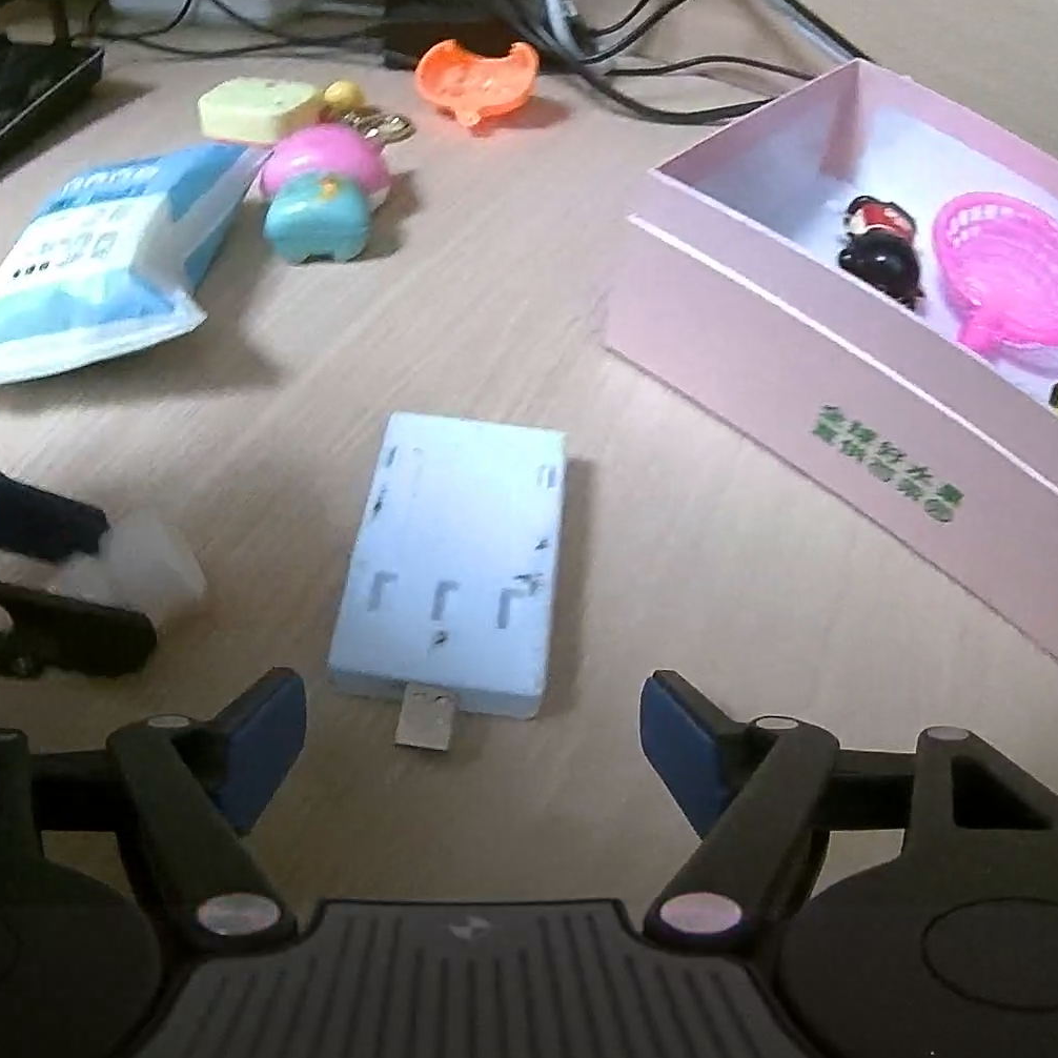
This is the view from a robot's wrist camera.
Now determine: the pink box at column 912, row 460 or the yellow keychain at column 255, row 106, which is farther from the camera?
The yellow keychain.
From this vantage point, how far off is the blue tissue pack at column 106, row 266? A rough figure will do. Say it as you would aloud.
Twenty-two centimetres.
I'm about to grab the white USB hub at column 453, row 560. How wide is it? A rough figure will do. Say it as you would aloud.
Five centimetres.
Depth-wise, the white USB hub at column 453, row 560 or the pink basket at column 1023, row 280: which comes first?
The white USB hub.
